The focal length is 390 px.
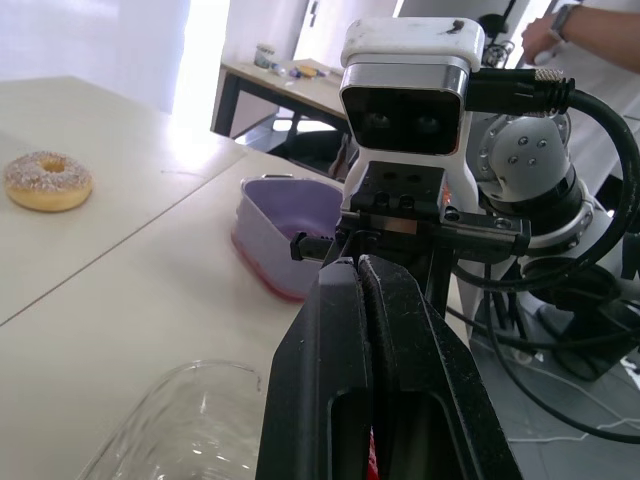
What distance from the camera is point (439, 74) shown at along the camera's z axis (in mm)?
119

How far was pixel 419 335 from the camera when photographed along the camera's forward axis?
0.063 meters

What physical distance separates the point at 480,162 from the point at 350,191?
0.098 meters

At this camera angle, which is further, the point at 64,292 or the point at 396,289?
the point at 64,292

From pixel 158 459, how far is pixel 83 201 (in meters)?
0.305

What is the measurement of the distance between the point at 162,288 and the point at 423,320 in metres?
0.339

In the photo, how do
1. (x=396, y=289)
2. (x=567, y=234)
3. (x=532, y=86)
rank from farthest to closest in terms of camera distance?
(x=567, y=234)
(x=532, y=86)
(x=396, y=289)

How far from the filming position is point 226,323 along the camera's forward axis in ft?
1.147

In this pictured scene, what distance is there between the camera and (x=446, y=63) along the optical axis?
119 mm

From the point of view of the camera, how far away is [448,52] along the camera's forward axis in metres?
0.118

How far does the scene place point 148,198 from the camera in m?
0.480

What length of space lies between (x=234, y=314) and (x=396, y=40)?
0.292 metres

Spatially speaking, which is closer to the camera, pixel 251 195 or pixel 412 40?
pixel 412 40

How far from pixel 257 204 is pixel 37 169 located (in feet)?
0.743

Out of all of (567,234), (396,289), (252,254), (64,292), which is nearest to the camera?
(396,289)

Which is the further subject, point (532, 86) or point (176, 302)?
point (176, 302)

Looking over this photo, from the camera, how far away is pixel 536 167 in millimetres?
220

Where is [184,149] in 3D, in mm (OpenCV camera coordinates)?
(-222, -148, 639)

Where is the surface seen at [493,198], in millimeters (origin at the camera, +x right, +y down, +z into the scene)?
(110, -27, 249)

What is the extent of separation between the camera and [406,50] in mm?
121

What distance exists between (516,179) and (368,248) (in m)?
0.123

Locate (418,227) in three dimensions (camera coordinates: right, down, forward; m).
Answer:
(0.038, -0.005, 0.153)

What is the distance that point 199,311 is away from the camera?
0.351 m
